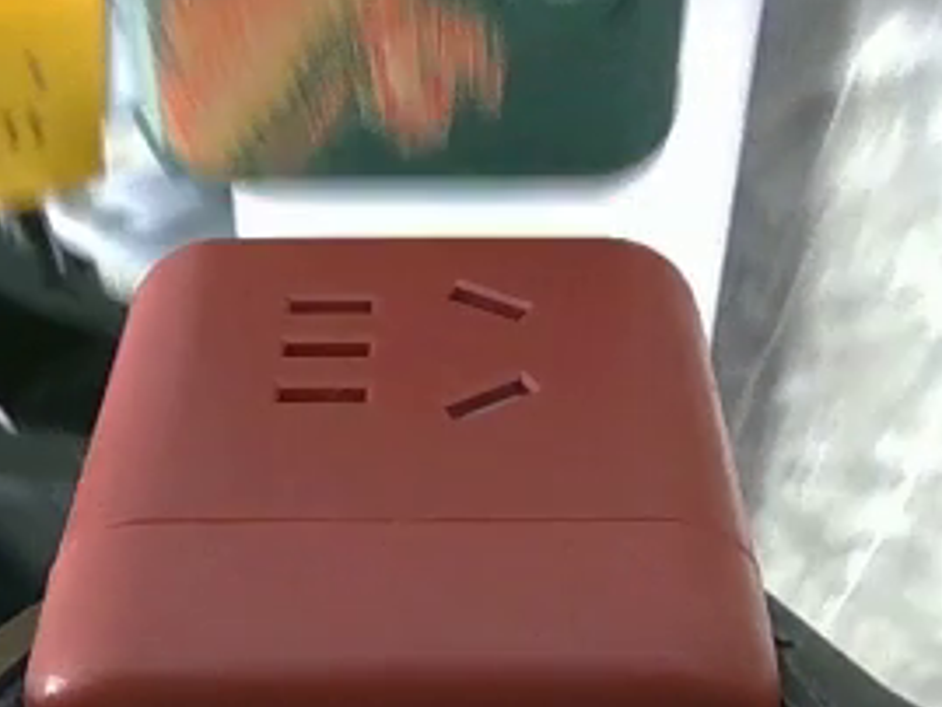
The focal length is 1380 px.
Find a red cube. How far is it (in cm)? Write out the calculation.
Location: (400, 603)
Edges: (40, 636), (768, 636)
Span in the image = 768 - 40 = 728 px
Physical span: about 5.4 cm
Depth = focal length * physical span / span in the image = 1380 * 5.4 / 728 = 10.2 cm
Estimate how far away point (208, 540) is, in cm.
10.7
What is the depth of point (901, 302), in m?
0.217
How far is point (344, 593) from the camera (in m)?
0.102
